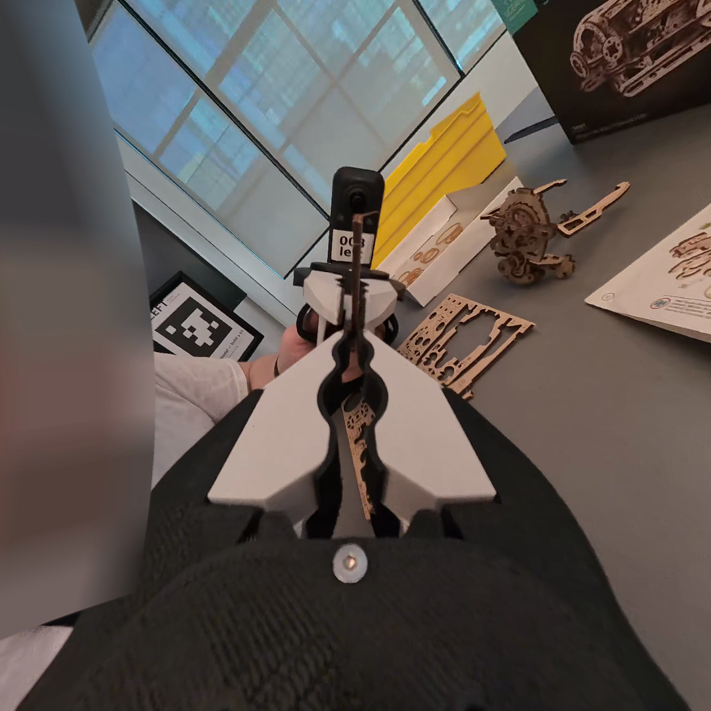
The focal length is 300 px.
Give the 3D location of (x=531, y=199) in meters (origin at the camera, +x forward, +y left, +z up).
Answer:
(0.207, -0.122, 0.108)

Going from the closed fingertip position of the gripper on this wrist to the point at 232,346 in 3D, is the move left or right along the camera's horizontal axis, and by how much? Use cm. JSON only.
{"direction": "left", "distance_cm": 38.1}

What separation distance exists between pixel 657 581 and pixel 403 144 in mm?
3135

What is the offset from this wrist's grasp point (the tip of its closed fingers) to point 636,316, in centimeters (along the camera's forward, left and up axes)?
(0.8, -15.4, 0.8)

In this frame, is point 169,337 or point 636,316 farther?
point 169,337

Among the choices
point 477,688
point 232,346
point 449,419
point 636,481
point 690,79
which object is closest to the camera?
point 477,688

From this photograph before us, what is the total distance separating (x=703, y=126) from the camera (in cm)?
21.9

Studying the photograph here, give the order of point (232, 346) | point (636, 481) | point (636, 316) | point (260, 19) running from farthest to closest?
point (260, 19) → point (232, 346) → point (636, 316) → point (636, 481)

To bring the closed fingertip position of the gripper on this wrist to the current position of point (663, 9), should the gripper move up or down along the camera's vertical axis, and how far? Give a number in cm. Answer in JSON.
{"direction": "up", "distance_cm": 22.7}

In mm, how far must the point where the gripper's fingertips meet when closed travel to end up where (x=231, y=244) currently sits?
2936

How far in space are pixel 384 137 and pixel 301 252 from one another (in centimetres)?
120.3

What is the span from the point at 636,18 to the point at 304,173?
2802 mm

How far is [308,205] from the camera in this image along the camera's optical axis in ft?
8.86

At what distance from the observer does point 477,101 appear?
44.7 centimetres

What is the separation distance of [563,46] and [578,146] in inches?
3.99

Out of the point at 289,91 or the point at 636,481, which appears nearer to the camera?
the point at 636,481

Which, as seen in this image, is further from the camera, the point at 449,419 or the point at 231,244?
the point at 231,244

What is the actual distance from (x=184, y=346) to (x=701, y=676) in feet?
3.12

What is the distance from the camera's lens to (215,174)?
253.5 centimetres

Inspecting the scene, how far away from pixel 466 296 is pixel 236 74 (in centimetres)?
305.7

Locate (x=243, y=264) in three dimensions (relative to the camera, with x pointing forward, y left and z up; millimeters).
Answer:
(2743, 1034, 836)

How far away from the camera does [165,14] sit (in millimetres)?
2103

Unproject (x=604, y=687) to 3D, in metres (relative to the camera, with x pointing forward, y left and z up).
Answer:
(0.038, -0.032, -0.043)

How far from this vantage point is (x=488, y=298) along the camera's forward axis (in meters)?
0.28

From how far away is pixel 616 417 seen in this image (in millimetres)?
144

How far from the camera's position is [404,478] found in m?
0.07

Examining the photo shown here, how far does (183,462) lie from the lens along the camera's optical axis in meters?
0.07
